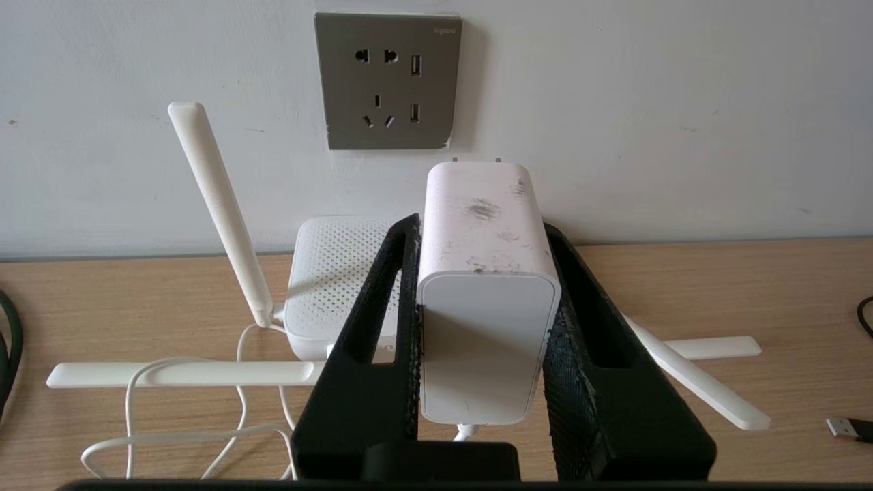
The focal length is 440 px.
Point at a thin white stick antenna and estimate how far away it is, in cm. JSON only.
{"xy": [189, 118], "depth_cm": 18.3}
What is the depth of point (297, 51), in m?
0.264
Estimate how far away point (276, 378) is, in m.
0.263
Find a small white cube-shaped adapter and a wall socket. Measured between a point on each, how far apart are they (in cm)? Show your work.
Small white cube-shaped adapter: at (489, 285), depth ≈ 9.0 cm
Wall socket: at (389, 55), depth ≈ 26.8 cm
Gap across the image ≈ 13.3 cm
Depth gap = 26.8 − 9.0 = 17.8 cm
Straight-line distance = √(gap across the image² + depth gap²) = √(13.3² + 17.8²) = 22.2 cm
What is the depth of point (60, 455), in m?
0.249
